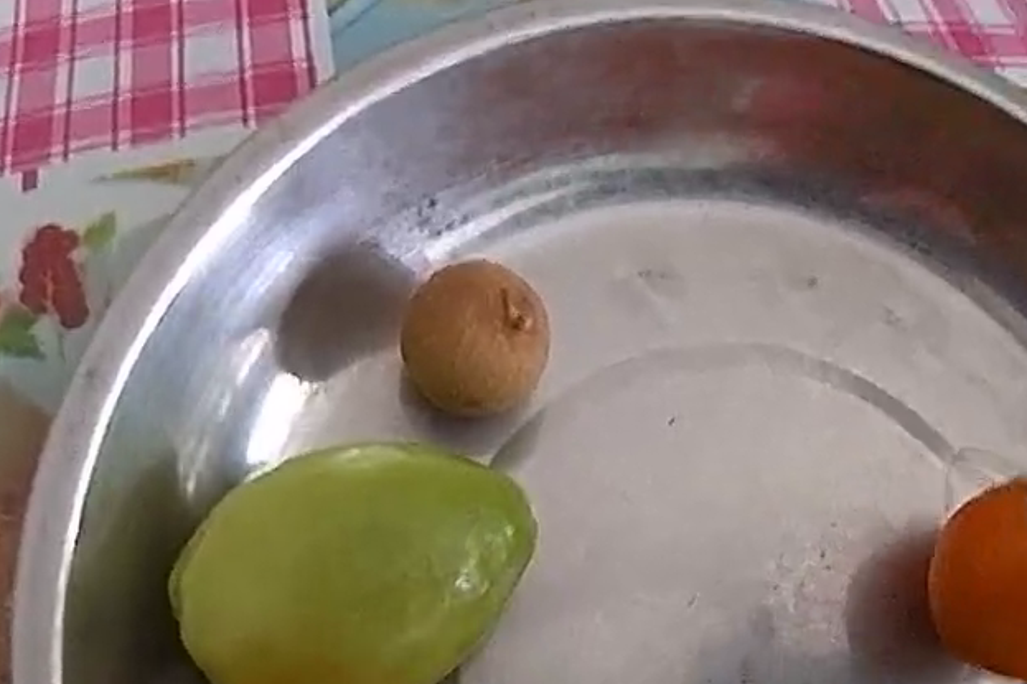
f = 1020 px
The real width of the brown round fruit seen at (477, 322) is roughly 2.4cm.
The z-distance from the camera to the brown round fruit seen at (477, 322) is 15.9cm.
